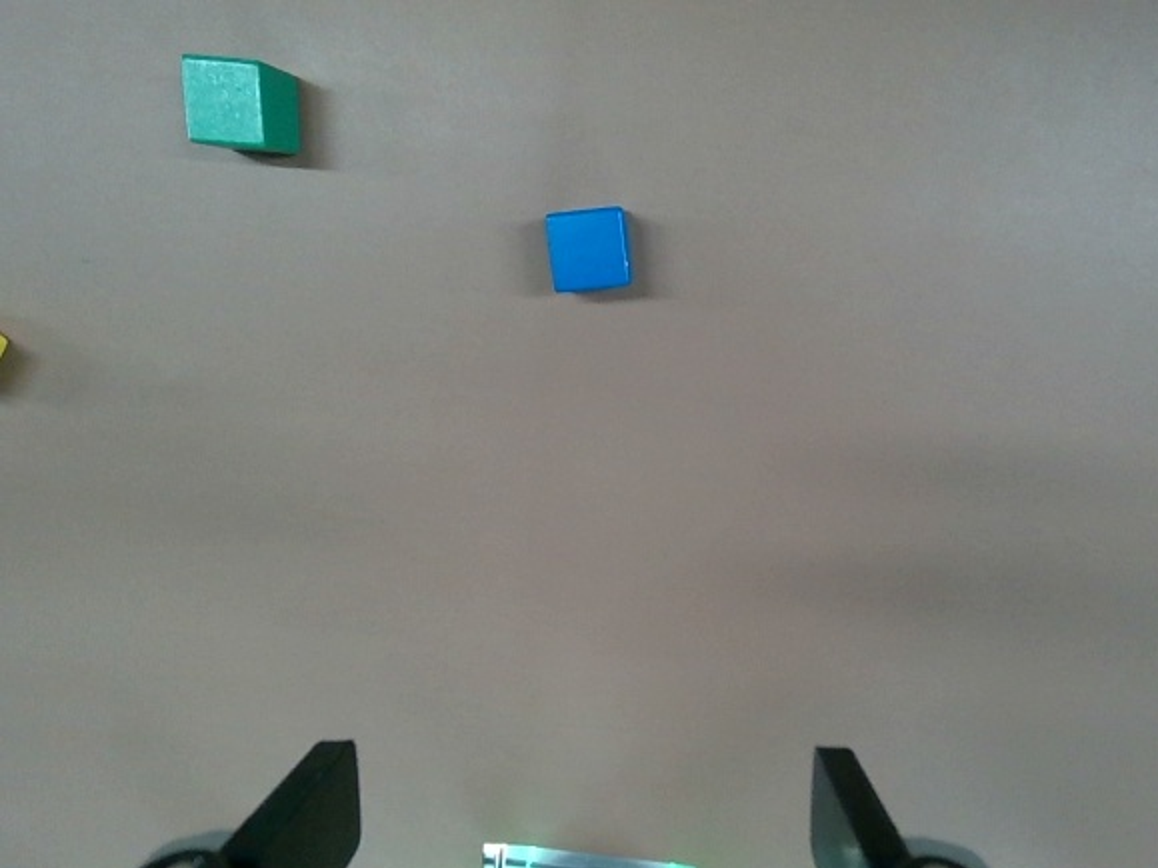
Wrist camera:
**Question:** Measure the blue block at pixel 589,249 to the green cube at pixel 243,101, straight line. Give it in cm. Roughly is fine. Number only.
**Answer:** 23

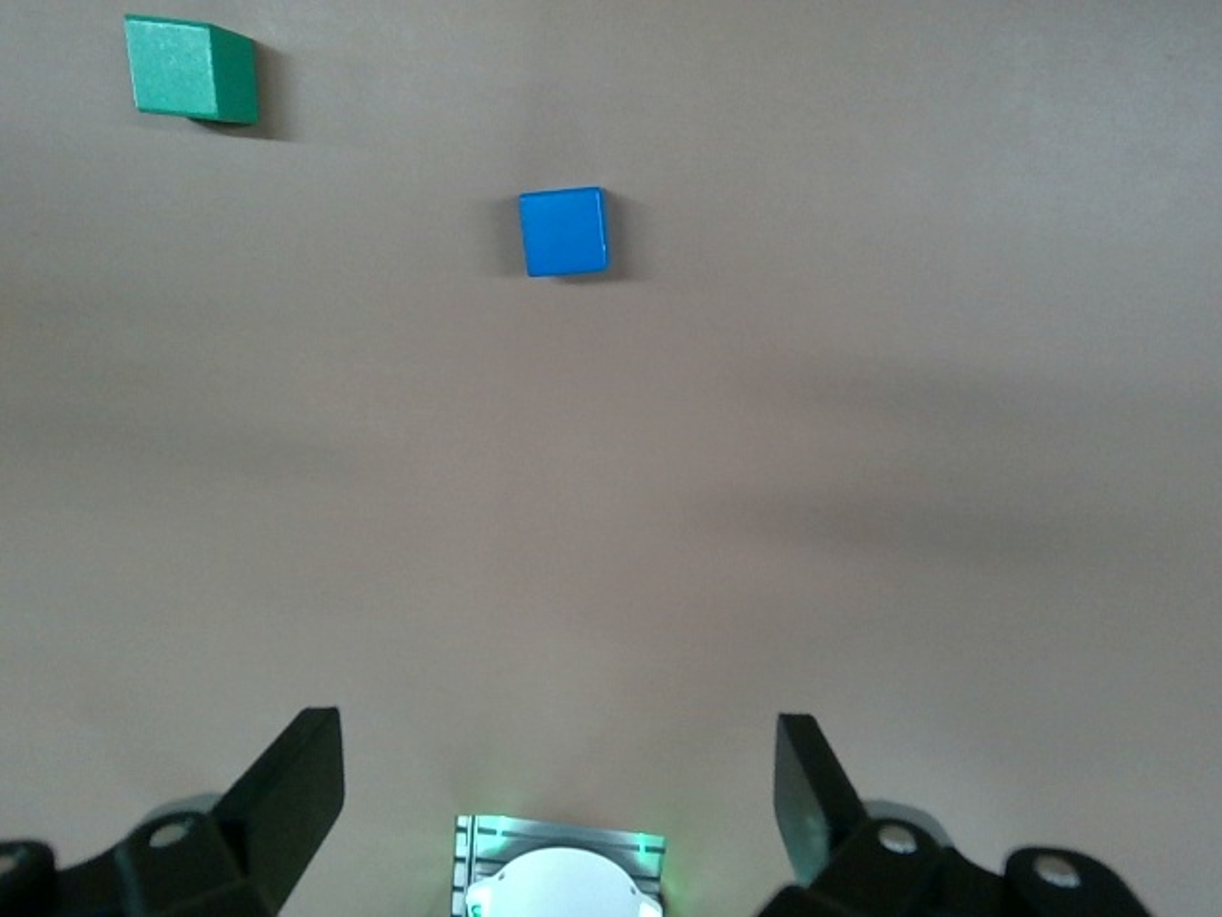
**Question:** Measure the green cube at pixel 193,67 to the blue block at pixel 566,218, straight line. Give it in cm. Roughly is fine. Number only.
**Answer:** 23

